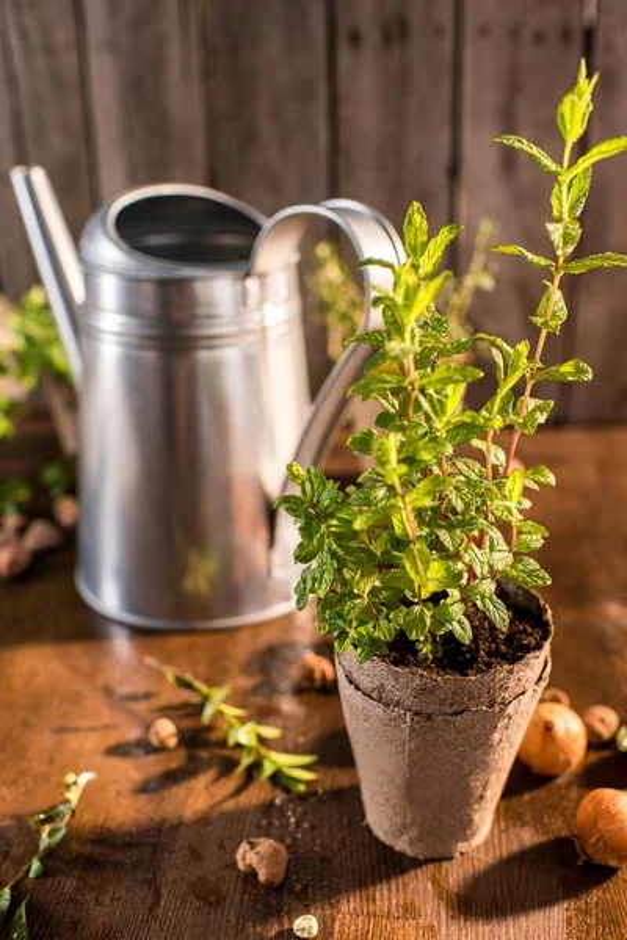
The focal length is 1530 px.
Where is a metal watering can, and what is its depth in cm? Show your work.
Pixel: (190, 392)
Edge pixels: (187, 185), (193, 627)
Apparent size = √((193 - 187)² + (627 - 185)²) = 442 px
Real size ≈ 21.1 cm
Depth = focal length × real size / apparent size = 1530 × 21.1 / 442 = 73.0 cm
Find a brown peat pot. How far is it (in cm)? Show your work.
Pixel: (441, 741)
Edge pixels: (381, 838), (532, 591)
Apparent size = √((532 - 381)² + (838 - 591)²) = 289 px
Real size ≈ 11.1 cm
Depth = focal length × real size / apparent size = 1530 × 11.1 / 289 = 58.8 cm
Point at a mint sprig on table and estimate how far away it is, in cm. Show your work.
Pixel: (243, 732)
Edge pixels: (144, 657), (306, 785)
Apparent size = √((306 - 144)² + (785 - 657)²) = 206 px
Real size ≈ 8.8 cm
Depth = focal length × real size / apparent size = 1530 × 8.8 / 206 = 65.4 cm
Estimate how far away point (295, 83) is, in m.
0.958
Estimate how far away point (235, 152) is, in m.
0.981
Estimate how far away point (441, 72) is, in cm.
95.3
